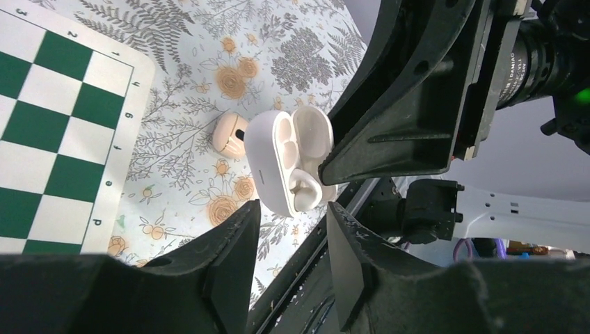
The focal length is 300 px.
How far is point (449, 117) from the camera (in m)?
0.17
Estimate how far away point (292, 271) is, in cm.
40.6
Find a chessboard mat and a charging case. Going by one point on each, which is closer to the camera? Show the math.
Chessboard mat: at (49, 118), depth ≈ 26.2 cm
Charging case: at (289, 157), depth ≈ 16.6 cm
Comparison: 16.6 < 26.2
Closer to the camera: charging case
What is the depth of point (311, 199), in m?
0.17
